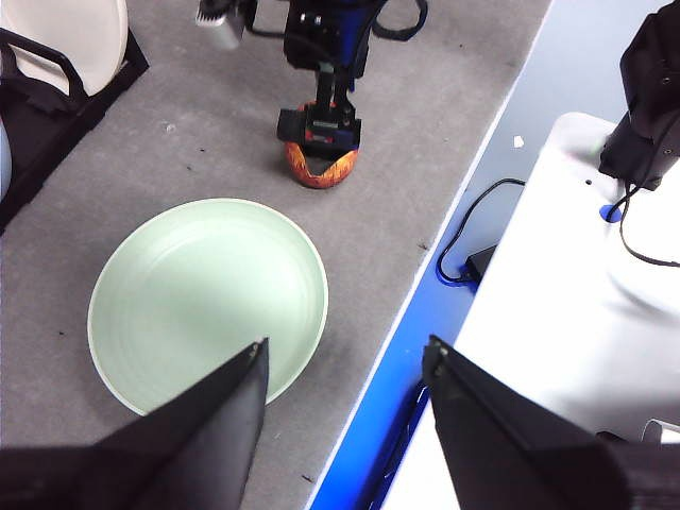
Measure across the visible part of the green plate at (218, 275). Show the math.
True size ≈ 20.0 cm
Edge pixels: (88, 315), (327, 292)
Apparent size = √((327 - 88)² + (315 - 292)²) = 240 px
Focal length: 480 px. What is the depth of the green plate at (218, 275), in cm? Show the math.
Distance from the camera = focal length · true size / apparent size = 480 · 20.0 / 240 = 40.0 cm
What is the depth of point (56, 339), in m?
0.423
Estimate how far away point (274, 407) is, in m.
0.396
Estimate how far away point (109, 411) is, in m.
0.397
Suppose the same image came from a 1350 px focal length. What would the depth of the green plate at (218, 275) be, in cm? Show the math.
Distance from the camera = focal length · true size / apparent size = 1350 · 20.0 / 240 = 112.5 cm
